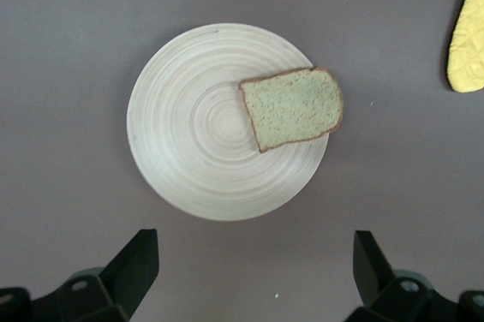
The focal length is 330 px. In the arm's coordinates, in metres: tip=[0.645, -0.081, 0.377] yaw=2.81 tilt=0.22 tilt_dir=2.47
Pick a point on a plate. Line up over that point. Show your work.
Plate: at (193, 144)
Spot straight below the gripper: (222, 127)
Gap right in the picture ~ -0.047 m
Gap up in the picture ~ -0.024 m
Picture right, in the arm's axes = (cos(yaw), sin(yaw)) = (cos(2.81), sin(2.81)) = (-0.946, 0.326)
Picture up, in the arm's axes = (-sin(yaw), cos(yaw)) = (-0.326, -0.946)
Move = gap right * picture right + gap up * picture up = -0.047 * (-0.946, 0.326) + (-0.024) * (-0.326, -0.946) = (0.052, 0.007) m
Goal = tip + move = (0.645, -0.081) + (0.052, 0.007) = (0.697, -0.074) m
Length of the move = sqrt(0.052**2 + 0.007**2) = 0.052 m
Lined up to begin with (within 0.02 m)? 0.052 >= 0.02, so no
